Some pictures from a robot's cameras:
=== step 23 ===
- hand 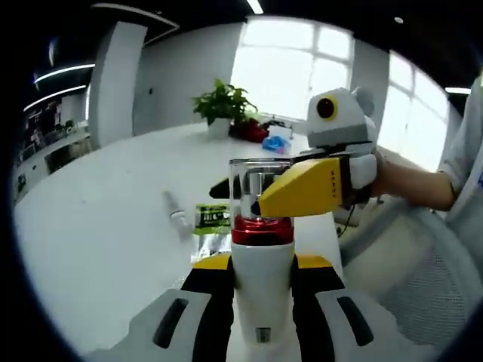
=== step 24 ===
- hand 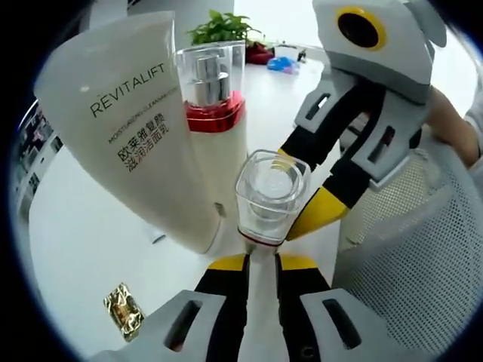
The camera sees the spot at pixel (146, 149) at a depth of 1.7 inches.
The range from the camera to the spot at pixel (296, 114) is 13.1 inches.
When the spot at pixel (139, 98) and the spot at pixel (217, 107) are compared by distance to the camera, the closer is the spot at pixel (139, 98).
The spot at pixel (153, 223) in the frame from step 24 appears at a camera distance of 2.5 inches.
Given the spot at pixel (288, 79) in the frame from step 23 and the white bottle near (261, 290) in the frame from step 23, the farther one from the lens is the spot at pixel (288, 79) in the frame from step 23.
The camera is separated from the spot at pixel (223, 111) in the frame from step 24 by 3.0 inches.
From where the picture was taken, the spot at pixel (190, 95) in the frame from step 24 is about 2.7 inches away.
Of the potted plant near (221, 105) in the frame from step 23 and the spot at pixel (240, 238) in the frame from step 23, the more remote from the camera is the potted plant near (221, 105) in the frame from step 23.
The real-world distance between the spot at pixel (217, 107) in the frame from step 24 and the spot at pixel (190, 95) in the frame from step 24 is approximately 0.7 inches.
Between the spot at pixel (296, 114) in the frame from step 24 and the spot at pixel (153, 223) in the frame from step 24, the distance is 13.8 inches.
